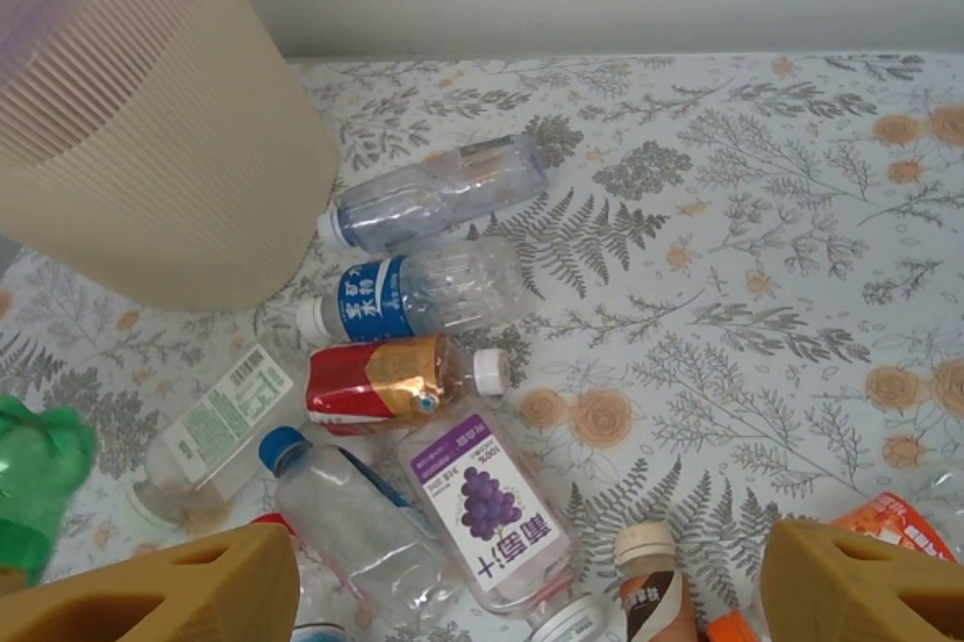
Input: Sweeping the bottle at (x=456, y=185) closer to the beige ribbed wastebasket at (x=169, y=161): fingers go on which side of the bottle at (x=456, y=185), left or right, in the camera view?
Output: right
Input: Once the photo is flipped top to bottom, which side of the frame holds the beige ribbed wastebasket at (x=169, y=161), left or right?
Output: left
